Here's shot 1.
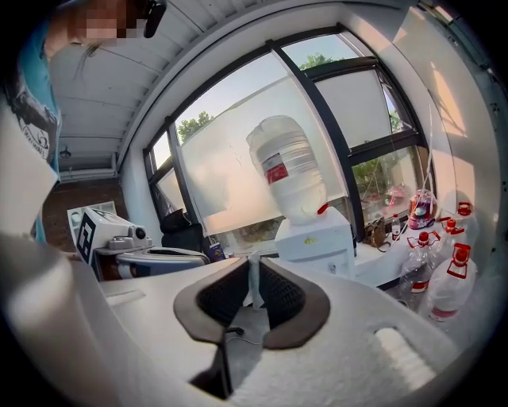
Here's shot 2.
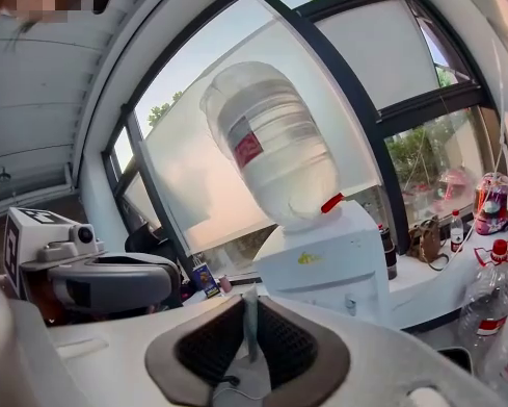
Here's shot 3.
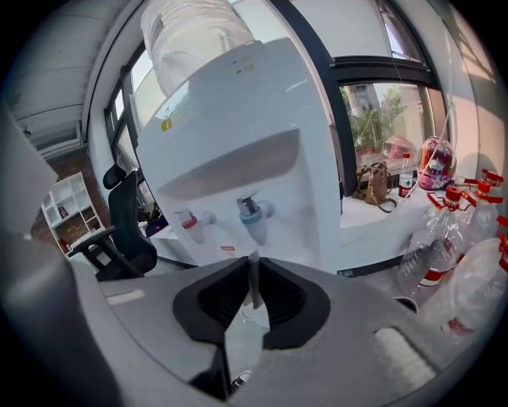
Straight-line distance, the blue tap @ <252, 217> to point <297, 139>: 83 mm.
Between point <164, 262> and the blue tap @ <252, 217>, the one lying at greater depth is point <164, 262>.
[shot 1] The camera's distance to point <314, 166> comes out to 423 mm.
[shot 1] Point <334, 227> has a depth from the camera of 369 mm.
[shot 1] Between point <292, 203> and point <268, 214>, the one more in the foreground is point <292, 203>.
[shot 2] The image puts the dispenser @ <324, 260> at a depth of 301 mm.
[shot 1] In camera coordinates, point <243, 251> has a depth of 1483 mm.
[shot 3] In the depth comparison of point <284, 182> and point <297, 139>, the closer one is point <297, 139>.
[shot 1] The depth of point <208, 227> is 1466 mm.
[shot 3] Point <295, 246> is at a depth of 179 mm.
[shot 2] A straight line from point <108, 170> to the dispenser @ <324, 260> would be 2721 mm long.
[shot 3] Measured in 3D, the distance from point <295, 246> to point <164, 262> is 1548 mm.
